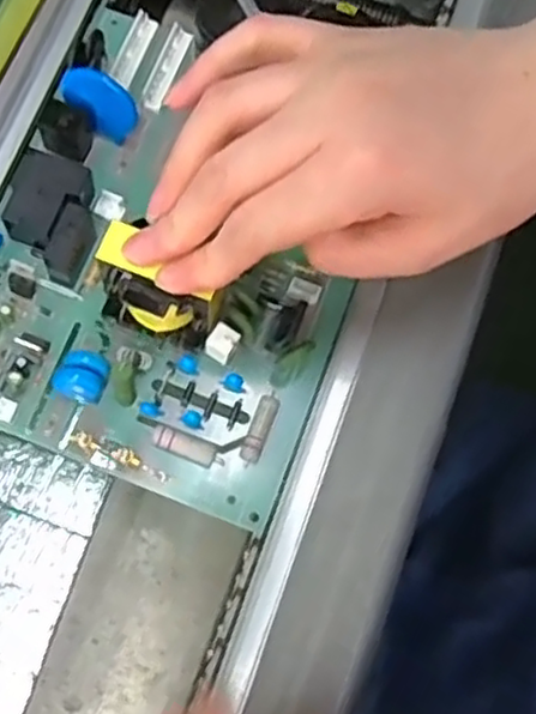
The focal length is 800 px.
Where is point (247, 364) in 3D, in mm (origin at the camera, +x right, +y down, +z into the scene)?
(-9, 3, 315)

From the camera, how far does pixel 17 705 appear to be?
1.157 feet

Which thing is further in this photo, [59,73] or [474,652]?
[474,652]

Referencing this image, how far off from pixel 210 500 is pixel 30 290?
4.21 inches

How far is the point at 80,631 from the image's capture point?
371 mm

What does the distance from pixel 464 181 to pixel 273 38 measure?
2.87 inches

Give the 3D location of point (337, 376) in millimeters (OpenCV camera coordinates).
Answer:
(25, 8, 303)

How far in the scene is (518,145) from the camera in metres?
0.236

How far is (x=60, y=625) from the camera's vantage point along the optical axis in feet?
1.216

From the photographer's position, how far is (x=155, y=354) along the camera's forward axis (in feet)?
1.005

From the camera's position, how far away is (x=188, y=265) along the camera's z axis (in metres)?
0.258

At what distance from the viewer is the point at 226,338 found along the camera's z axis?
0.950ft

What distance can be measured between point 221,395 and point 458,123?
0.433 feet

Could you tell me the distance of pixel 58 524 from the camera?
37.6cm

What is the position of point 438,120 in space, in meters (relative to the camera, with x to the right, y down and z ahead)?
(0.045, -0.064, 0.226)

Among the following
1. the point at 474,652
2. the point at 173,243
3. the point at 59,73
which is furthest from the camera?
the point at 474,652

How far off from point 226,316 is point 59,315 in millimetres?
67

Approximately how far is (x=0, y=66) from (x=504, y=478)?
1.089 feet

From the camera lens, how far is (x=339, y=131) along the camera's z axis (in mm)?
225

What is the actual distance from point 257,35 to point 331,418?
0.438 feet

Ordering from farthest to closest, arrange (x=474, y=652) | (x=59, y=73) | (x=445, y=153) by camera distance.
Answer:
(x=474, y=652)
(x=59, y=73)
(x=445, y=153)

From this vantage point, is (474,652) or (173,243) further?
(474,652)
